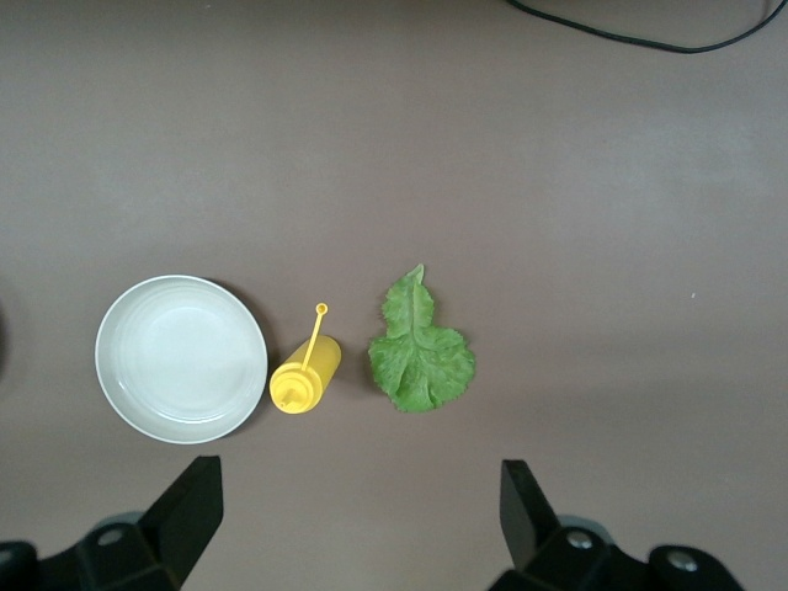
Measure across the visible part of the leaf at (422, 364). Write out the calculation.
True size ≈ 13.9 cm
Edge pixels: (385, 299), (444, 402)
Apparent size = √((444 - 385)² + (402 - 299)²) = 119 px
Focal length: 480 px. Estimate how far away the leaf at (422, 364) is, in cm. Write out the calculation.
Depth = focal length · true size / apparent size = 480 · 13.9 / 119 = 56.1 cm
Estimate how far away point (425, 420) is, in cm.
57.3
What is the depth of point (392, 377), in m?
0.540
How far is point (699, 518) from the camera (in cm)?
58.3
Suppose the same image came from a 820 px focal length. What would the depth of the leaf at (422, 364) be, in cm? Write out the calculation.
Depth = focal length · true size / apparent size = 820 · 13.9 / 119 = 95.8 cm
